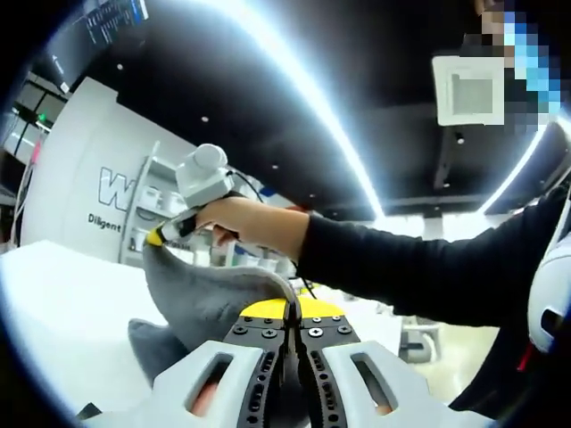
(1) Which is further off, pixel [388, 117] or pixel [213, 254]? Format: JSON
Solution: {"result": "pixel [213, 254]"}
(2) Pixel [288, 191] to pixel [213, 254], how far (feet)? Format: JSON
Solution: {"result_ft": 8.1}
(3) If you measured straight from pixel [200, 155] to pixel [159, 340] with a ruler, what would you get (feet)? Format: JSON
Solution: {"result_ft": 1.1}
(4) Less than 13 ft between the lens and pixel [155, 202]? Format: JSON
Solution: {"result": true}
